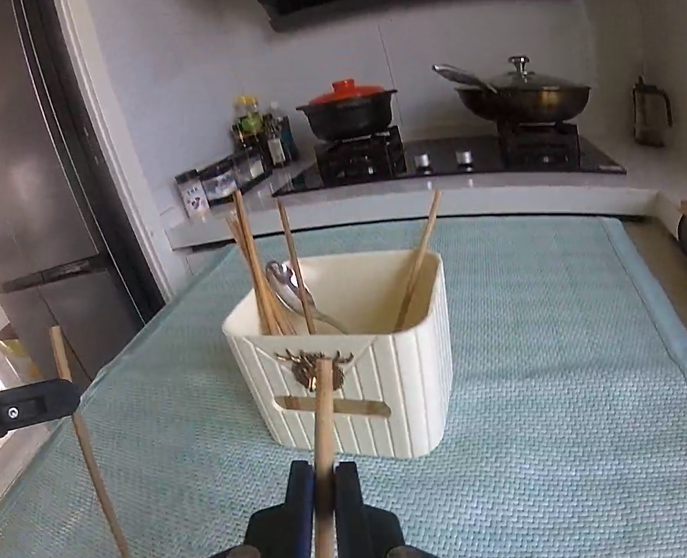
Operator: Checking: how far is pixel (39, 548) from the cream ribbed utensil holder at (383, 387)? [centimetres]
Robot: 38.1
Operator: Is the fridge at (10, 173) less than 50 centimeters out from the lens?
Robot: No.
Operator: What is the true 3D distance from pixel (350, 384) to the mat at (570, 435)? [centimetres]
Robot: 19.3
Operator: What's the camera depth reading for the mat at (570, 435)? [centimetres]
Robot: 30.0
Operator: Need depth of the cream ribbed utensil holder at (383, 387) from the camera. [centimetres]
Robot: 28.6
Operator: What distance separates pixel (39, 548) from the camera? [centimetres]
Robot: 27.8
